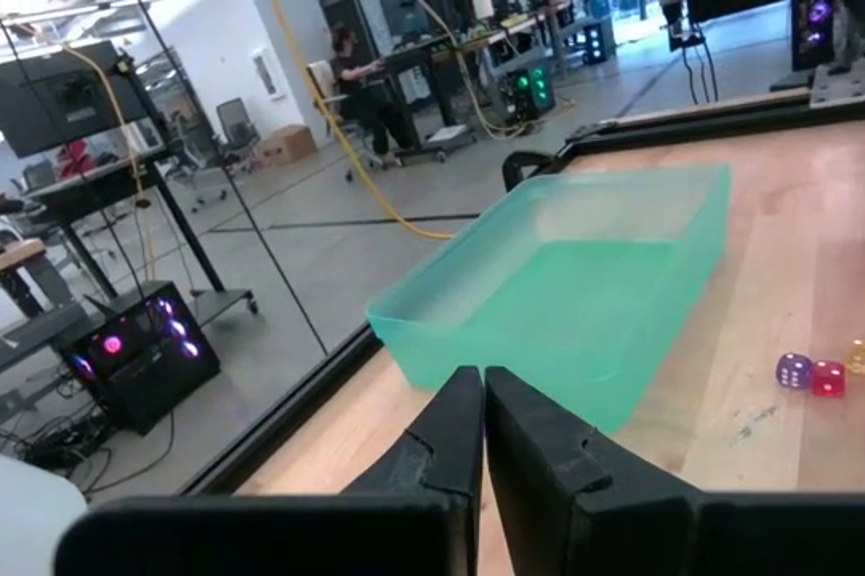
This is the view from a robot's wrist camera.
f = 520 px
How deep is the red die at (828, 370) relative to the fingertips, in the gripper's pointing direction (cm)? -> Roughly 13.5 centimetres.
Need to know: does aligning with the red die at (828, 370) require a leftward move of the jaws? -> No.
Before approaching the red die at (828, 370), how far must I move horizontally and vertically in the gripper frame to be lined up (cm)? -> 19.1 centimetres right / 7.0 centimetres down.
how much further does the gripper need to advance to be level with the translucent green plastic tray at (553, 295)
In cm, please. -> Roughly 30.8 centimetres.
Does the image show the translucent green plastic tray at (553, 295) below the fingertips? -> No.
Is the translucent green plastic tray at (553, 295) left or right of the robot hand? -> Right.
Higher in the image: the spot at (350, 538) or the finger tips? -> The finger tips.
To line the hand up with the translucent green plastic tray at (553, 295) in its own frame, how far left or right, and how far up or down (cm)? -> 8.9 centimetres right / 9.3 centimetres down.
